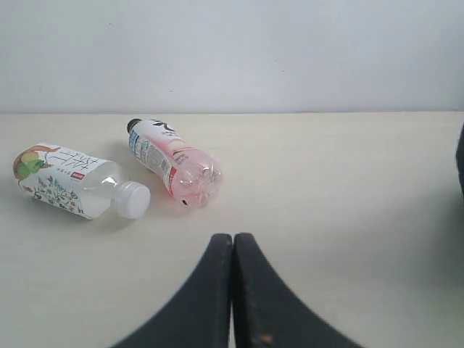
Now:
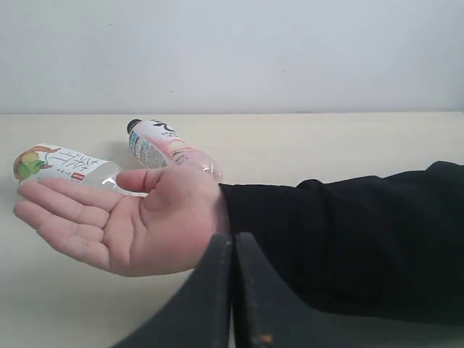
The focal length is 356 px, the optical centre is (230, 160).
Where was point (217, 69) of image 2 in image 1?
[218, 68]
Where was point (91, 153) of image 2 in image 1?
[91, 152]
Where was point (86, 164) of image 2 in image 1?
[86, 164]
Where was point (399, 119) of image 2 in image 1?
[400, 120]
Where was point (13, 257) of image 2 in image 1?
[12, 257]
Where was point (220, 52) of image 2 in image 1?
[220, 52]
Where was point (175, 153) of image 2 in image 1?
[175, 152]
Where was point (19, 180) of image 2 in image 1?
[18, 179]
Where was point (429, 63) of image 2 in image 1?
[430, 63]
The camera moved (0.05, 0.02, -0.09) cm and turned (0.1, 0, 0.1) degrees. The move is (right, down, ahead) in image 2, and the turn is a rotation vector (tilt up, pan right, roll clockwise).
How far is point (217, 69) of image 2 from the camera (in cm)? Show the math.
In image 1: (218, 68)
Lens distortion: small
Without the rotation = (218, 68) rotated by (-0.1, 0, -0.1) degrees = (218, 69)
Shift in x = 218 − 217 = 1 px, too small to triangulate
Depth ≈ 66.6 cm
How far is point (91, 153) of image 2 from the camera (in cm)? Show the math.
In image 1: (91, 152)
Lens distortion: small
Without the rotation = (91, 152) rotated by (-0.1, 0, -0.1) degrees = (91, 153)
Shift in x = 91 − 91 = 0 px, too small to triangulate
Depth ≈ 57.4 cm
